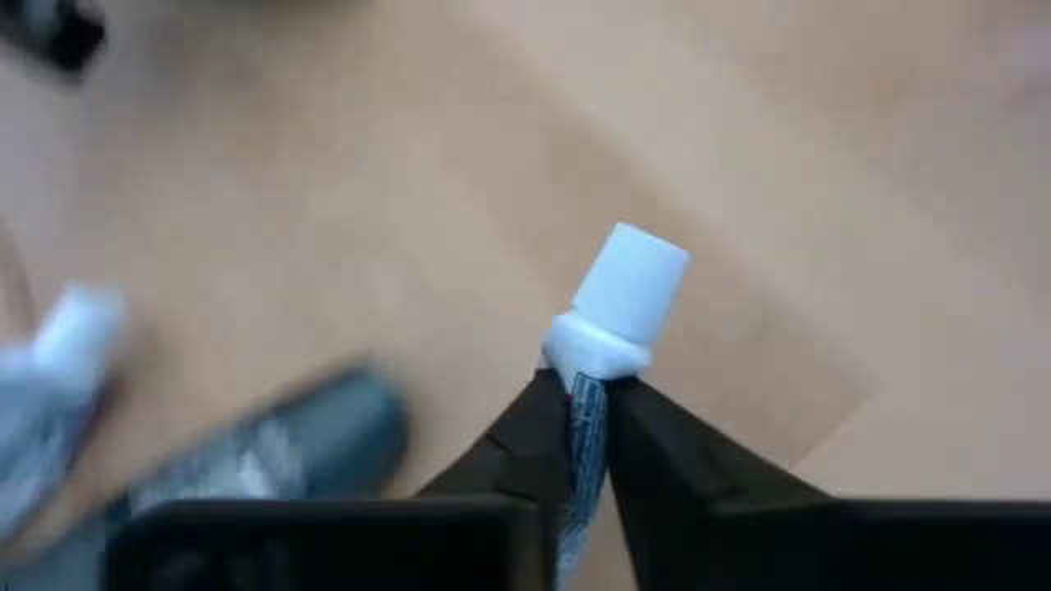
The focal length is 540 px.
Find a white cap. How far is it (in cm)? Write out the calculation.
Pixel: (629, 288)
Endpoints: (609, 331), (656, 237)
Size in pixels = √((656 − 609)² + (331 − 237)²) = 105 px
True size ≈ 2.1 cm
Distance = focal length × true size ÷ size in pixels = 540 × 2.1 ÷ 105 = 10.8 cm
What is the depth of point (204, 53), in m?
0.203
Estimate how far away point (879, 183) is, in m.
0.139
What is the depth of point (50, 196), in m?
0.191
